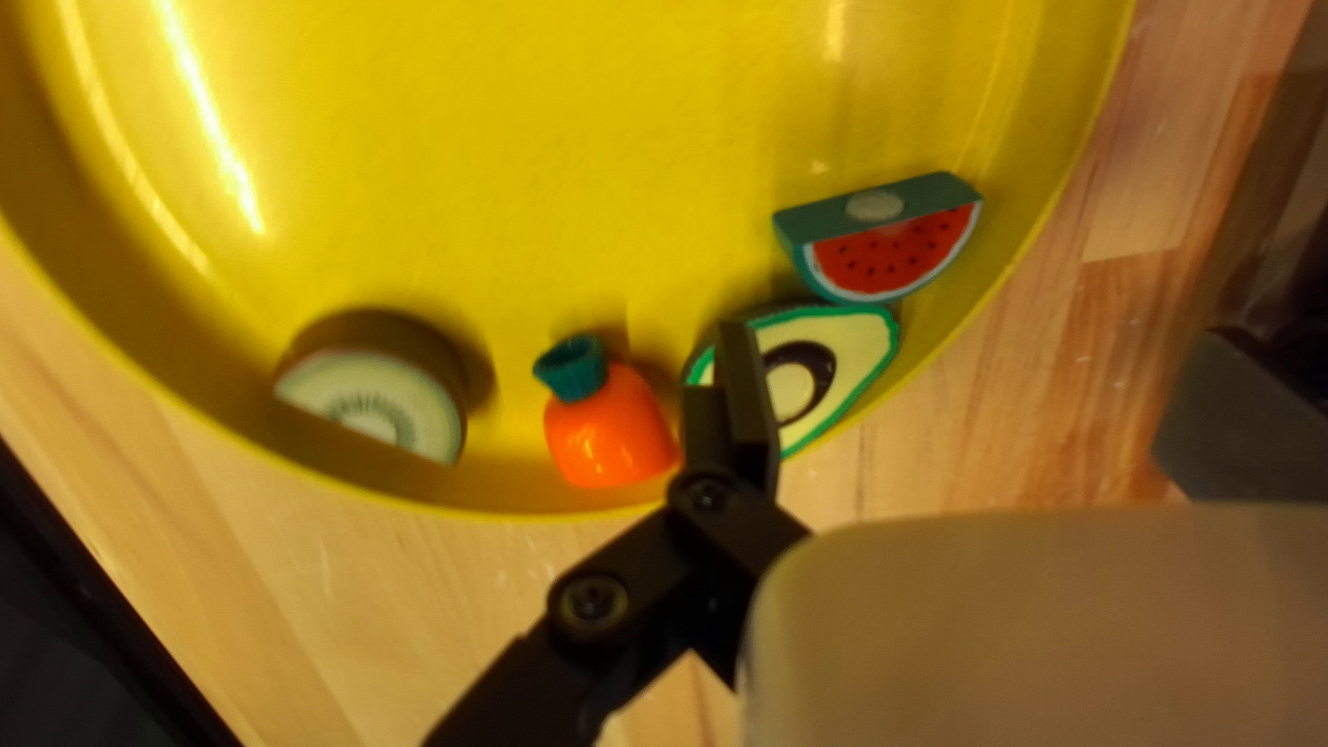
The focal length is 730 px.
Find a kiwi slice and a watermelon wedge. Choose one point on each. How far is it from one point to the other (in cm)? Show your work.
Kiwi slice: pixel (369, 399), depth ~ 18.9 cm
Watermelon wedge: pixel (892, 250), depth ~ 19.3 cm
Difference across the image ~ 14.2 cm
Depth difference = 19.3 - 18.9 = 0.4 cm
Straight-line distance = sqrt(difference across the image**2 + depth difference**2) = sqrt(14.2**2 + 0.4**2) = 14.2 cm
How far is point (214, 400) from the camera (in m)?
0.18
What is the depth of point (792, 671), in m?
0.07
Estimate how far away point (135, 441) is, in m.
0.21
